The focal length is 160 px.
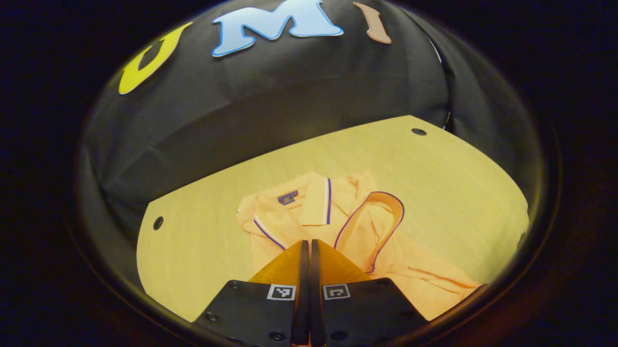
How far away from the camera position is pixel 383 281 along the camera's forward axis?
0.059 meters

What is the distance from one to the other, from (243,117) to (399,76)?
2.026ft

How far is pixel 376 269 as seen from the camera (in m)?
0.141

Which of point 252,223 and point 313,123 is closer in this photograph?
point 252,223

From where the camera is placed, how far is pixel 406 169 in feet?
0.946

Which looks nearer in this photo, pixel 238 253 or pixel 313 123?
pixel 238 253

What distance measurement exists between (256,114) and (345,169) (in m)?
0.293

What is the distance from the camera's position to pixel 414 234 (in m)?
0.175

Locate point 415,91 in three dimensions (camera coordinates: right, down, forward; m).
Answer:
(0.497, -0.449, 0.478)

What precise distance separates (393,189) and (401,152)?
0.153 meters

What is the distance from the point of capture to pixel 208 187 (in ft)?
1.202

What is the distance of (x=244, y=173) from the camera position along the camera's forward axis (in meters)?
0.387

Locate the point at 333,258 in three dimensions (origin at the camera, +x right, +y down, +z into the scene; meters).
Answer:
(0.019, 0.072, 0.104)

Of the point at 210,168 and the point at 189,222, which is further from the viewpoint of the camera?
the point at 210,168

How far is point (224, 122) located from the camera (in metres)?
0.360

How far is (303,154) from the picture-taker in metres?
0.407

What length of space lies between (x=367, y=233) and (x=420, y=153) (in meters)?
0.293
